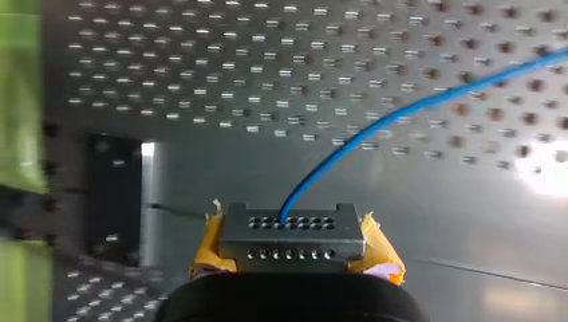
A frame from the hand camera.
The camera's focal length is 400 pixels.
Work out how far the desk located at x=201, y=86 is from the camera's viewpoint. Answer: It's about 11.2 in away.
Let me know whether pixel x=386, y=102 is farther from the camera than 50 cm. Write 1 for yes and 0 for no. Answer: 0
